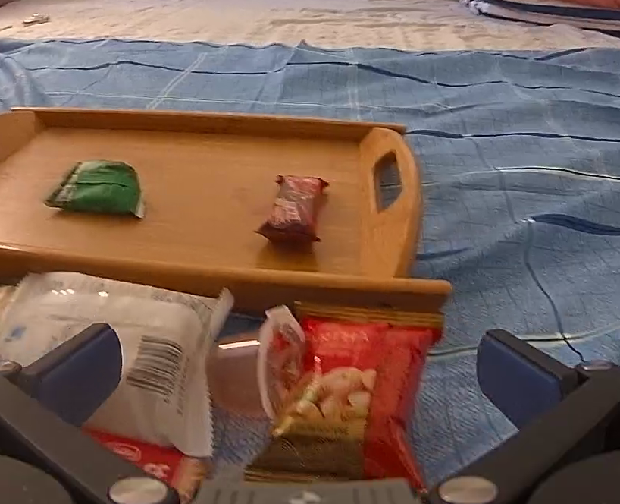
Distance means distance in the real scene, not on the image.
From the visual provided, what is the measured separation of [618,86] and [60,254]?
0.77 meters

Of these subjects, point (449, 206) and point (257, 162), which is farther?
point (257, 162)

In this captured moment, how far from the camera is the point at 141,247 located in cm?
32.0

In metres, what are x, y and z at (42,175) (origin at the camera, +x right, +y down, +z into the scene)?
(-0.203, -0.054, 0.394)

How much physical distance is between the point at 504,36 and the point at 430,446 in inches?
42.36

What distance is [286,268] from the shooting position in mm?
309

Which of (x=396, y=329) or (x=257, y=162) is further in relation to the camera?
(x=257, y=162)

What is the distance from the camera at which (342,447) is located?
0.18m

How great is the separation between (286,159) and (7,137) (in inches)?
9.68

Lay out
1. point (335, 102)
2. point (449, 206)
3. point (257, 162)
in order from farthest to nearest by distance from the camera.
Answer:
point (335, 102) > point (257, 162) > point (449, 206)

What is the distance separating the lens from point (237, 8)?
125.3cm

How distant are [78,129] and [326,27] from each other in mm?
712

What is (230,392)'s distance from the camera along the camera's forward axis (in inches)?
8.64

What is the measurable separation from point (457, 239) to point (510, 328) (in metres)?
0.09

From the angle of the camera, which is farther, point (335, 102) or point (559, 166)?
point (335, 102)

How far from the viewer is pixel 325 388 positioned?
0.20 meters

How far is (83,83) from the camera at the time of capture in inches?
25.28

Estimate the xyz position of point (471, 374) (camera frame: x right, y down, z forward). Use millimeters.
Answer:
(73, 56, 246)

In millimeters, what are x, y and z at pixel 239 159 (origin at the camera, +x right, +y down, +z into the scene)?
(-55, -71, 434)

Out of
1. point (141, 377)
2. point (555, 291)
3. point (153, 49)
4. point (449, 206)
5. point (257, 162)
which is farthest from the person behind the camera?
point (153, 49)

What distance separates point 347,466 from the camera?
0.18 metres

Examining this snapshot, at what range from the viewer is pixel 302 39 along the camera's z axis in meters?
0.94

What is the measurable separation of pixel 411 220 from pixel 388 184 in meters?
0.10
